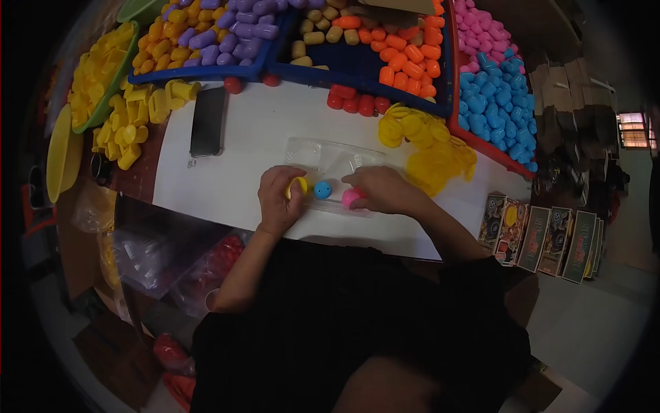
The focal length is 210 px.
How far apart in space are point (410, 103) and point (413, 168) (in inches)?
5.36

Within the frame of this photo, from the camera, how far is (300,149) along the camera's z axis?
0.381 m

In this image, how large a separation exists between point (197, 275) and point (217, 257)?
15.7 cm

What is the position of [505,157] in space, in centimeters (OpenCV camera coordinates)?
(40.9, -12.2, 41.2)

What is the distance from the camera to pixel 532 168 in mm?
420

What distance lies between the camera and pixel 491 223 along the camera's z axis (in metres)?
0.453

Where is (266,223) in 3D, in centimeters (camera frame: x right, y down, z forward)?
(-13.2, 3.1, 34.5)

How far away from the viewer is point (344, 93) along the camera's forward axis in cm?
34.6

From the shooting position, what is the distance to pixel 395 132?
397 mm

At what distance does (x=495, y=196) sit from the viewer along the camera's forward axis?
450 millimetres

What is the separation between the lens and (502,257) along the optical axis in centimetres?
43.3

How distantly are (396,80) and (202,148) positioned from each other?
0.426m

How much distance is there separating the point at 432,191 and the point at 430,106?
0.591ft

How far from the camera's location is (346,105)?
38.3cm

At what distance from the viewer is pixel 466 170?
0.449 m

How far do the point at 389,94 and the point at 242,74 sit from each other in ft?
0.949

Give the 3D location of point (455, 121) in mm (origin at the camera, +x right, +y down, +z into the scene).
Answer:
(230, -176, 370)
